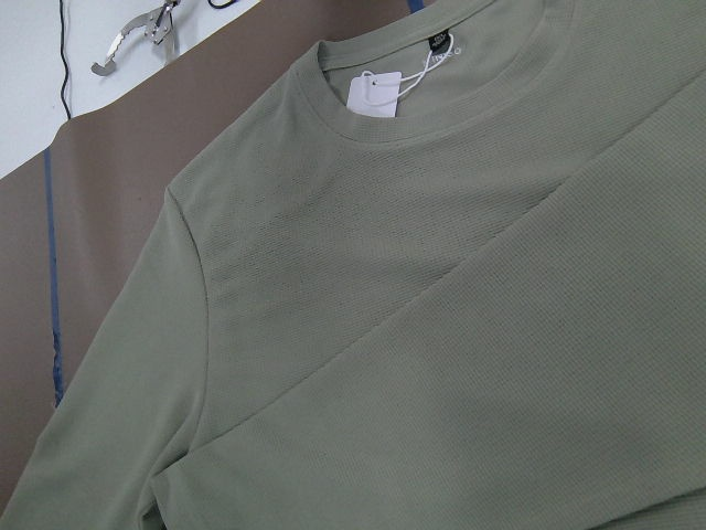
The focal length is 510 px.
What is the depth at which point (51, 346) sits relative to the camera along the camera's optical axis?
1.522 ft

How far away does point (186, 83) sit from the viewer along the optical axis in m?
0.450

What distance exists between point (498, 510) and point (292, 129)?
0.934 feet

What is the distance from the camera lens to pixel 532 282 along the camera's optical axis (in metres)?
0.283

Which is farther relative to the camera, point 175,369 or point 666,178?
point 175,369

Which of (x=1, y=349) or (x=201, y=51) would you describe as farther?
(x=1, y=349)

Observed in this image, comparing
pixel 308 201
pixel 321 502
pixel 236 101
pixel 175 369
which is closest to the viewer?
pixel 321 502

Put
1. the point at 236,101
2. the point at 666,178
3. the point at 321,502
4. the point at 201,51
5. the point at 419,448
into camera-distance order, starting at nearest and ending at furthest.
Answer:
the point at 666,178 < the point at 419,448 < the point at 321,502 < the point at 236,101 < the point at 201,51

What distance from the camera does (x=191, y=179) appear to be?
1.382 feet

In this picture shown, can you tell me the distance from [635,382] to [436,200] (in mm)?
149

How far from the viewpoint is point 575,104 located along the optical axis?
0.293m

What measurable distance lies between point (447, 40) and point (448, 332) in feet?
0.628

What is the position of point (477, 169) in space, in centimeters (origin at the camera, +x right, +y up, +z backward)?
(7.5, 5.7, -31.2)

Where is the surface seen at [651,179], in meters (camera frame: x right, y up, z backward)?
(0.155, 0.044, -0.266)

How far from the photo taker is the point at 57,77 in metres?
0.732

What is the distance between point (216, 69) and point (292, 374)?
0.883 ft

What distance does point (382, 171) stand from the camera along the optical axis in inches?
13.46

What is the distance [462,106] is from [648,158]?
0.368 feet

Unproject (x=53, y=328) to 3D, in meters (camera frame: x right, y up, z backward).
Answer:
(-0.276, -0.060, -0.467)

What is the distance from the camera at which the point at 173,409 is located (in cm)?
38.2

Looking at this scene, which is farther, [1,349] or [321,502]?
[1,349]

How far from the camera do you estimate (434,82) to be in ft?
1.107

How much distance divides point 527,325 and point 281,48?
285mm
